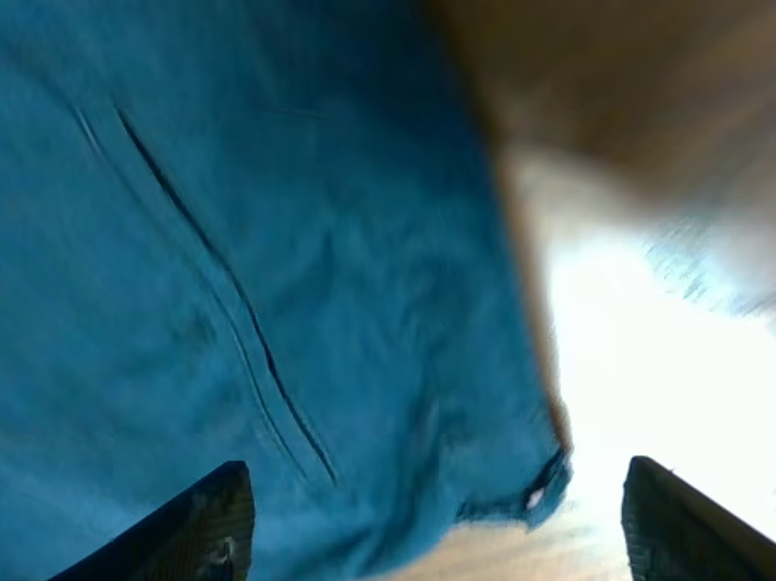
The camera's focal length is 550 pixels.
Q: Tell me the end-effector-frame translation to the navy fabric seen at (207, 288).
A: 7 centimetres to the left, then 0 centimetres up, then 9 centimetres forward
